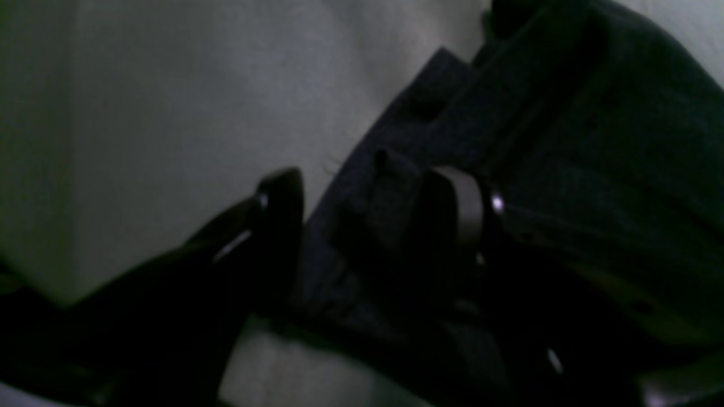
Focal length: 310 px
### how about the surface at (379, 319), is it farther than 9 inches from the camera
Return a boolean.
false

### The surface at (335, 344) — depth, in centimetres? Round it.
Looks like 12 centimetres.

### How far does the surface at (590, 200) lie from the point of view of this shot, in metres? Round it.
The camera is 0.13 metres from the surface at (590, 200).

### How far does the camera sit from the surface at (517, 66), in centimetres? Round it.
About 12 centimetres from the camera.

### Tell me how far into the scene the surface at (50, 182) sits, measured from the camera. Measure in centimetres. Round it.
That's 13 centimetres.

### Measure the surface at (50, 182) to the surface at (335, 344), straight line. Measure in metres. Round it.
Looks like 0.14 metres.

